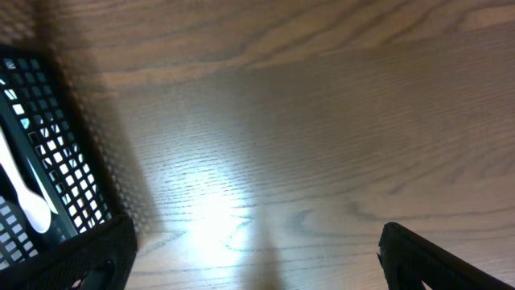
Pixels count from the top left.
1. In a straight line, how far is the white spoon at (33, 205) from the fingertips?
0.329m
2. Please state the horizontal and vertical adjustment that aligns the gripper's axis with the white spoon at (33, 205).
0.257m to the left, then 0.117m down
